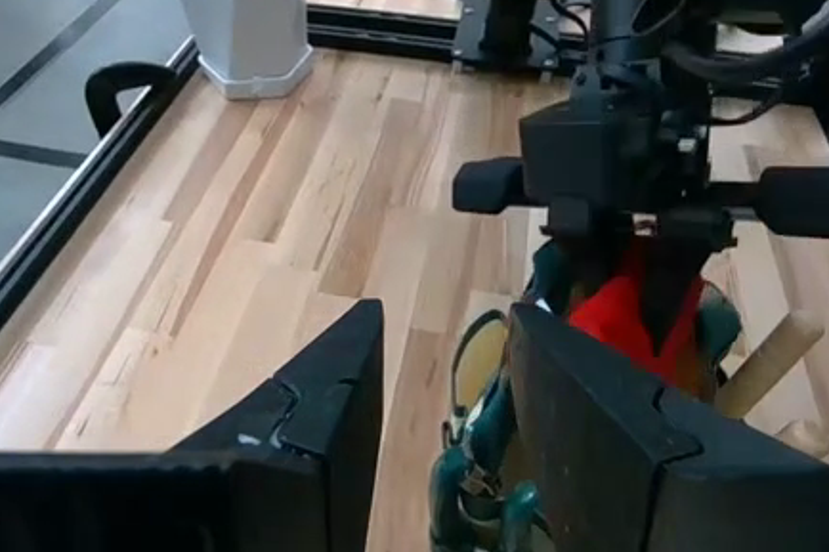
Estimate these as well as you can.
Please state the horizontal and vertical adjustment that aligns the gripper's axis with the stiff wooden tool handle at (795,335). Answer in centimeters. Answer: 19.6 to the right / 10.1 down
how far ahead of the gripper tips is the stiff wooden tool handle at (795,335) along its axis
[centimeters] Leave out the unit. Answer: 18.1
